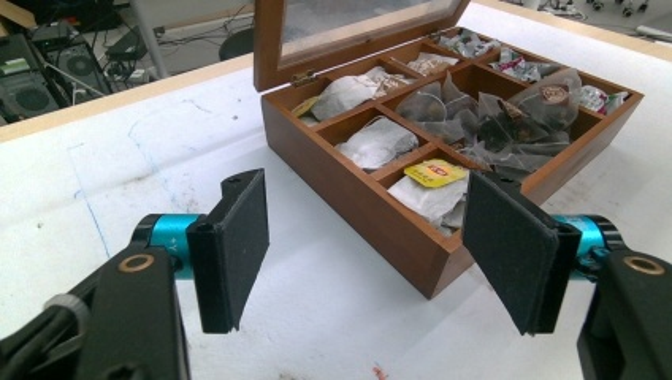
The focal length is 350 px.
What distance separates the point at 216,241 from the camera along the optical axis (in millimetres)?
74

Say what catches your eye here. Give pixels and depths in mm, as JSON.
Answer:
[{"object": "yellow-labelled bag", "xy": [435, 171], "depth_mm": 216}]

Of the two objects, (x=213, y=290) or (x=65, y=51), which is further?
(x=65, y=51)

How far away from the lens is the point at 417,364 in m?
0.184

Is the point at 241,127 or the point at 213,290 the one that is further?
the point at 241,127

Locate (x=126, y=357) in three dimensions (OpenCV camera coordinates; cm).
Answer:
(-2.9, 2.3, 4.7)

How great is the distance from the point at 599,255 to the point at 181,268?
0.093 metres

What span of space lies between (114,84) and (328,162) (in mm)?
1945

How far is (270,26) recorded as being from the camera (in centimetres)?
23.4

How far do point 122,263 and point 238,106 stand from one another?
12.63 inches

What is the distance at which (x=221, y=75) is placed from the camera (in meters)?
0.418

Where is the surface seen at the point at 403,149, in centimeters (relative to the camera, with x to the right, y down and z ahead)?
(4.6, -2.8, 23.7)

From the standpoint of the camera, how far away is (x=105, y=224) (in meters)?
0.251

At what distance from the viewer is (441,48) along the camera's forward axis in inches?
13.76

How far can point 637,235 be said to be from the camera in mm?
247

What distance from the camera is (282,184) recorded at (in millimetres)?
281

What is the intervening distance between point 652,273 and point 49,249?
30.9 cm
